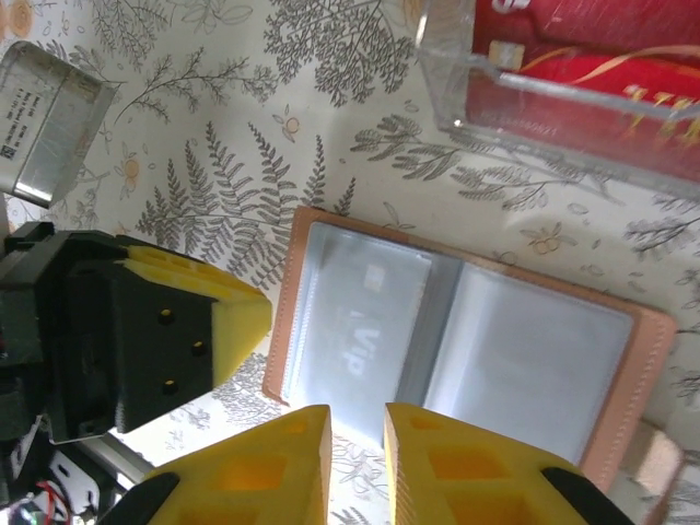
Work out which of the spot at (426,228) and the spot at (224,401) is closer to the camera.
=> the spot at (426,228)
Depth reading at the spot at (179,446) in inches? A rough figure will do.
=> 11 inches
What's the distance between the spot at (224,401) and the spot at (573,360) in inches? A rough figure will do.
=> 8 inches
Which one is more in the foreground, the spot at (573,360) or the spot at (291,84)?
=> the spot at (573,360)
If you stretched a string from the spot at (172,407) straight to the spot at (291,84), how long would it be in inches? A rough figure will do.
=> 6 inches
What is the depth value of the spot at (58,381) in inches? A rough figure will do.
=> 6 inches
